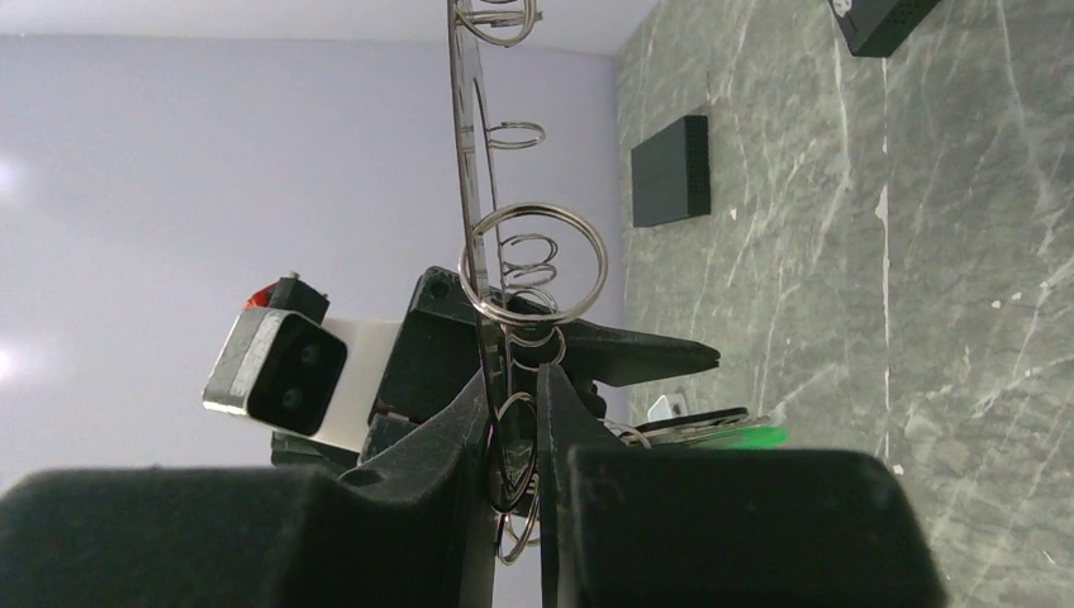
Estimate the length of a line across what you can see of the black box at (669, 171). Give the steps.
Actual size: about 10.0 cm
Endpoints: (668, 125), (672, 220)
Size in pixels = sqrt((672 - 668)^2 + (220 - 125)^2) = 95 px
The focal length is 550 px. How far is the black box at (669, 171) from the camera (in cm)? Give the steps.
Depth = focal length * actual size / size in pixels = 550 * 10.0 / 95 = 57.9 cm
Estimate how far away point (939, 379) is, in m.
0.308
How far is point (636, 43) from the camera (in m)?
0.730
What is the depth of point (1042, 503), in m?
0.257
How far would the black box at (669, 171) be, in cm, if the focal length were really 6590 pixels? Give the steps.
Depth = focal length * actual size / size in pixels = 6590 * 10.0 / 95 = 693.7 cm
